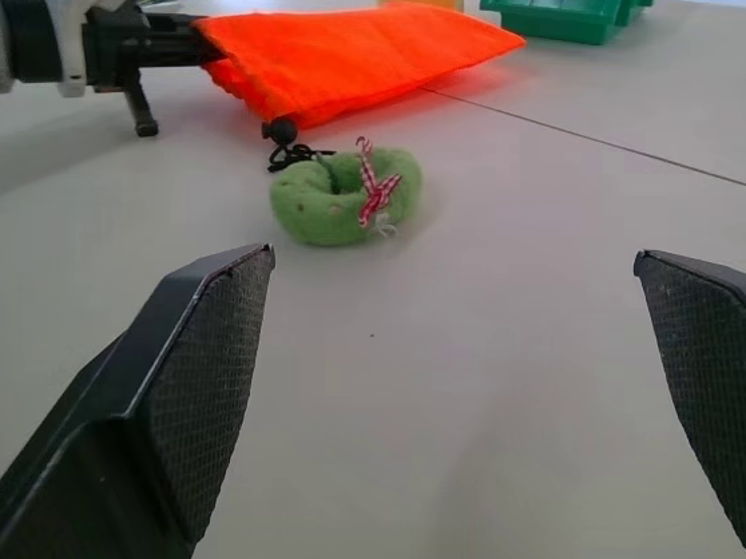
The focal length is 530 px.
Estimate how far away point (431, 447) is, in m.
0.148
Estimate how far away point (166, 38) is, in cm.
32.3
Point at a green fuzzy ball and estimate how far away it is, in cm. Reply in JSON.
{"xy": [320, 217], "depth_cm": 22.2}
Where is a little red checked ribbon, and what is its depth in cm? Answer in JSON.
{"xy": [379, 191], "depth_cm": 22.4}
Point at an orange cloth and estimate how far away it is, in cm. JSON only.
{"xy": [308, 67], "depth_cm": 33.0}
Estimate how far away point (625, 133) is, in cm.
31.7
